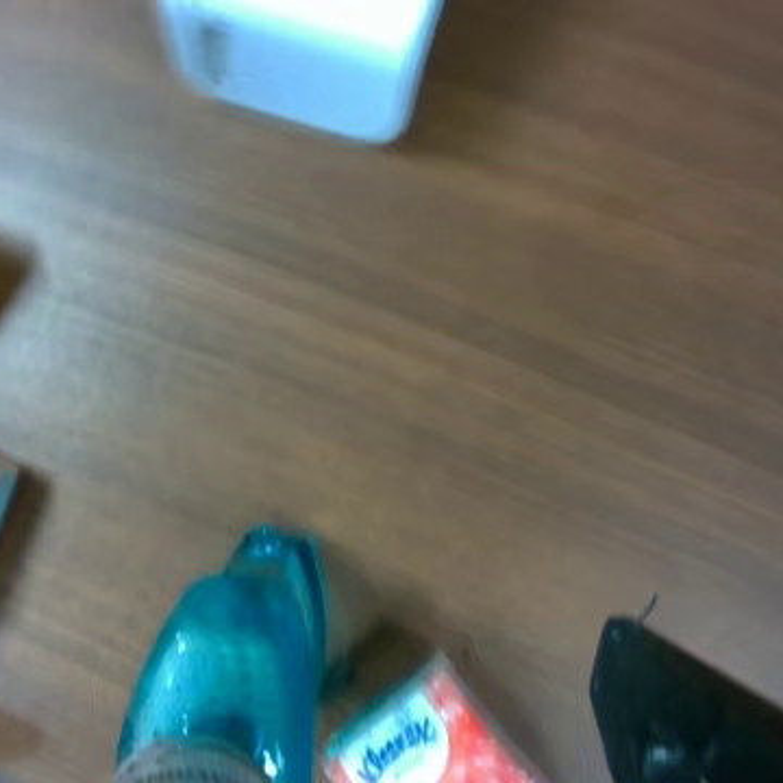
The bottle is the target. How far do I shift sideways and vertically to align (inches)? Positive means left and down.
[0.3, 1.2]
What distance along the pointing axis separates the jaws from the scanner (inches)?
7.3
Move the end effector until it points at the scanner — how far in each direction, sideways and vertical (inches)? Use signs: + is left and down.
[-0.1, -3.0]
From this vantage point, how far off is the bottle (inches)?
5.2
